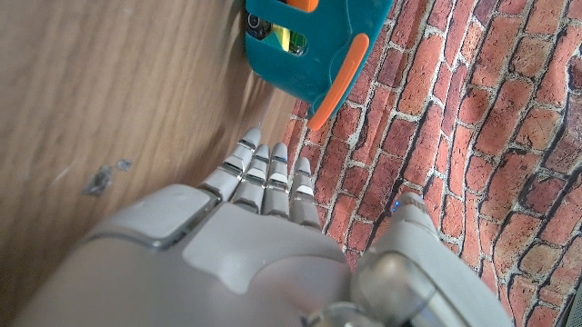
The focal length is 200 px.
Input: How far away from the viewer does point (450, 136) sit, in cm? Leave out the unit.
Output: 54.4
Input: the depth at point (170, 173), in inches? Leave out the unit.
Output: 5.6
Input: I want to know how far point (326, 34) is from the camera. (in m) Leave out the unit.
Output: 0.135
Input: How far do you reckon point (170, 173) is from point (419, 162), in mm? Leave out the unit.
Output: 543
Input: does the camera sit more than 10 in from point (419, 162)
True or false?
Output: true
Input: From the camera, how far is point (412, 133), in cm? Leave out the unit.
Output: 50.7
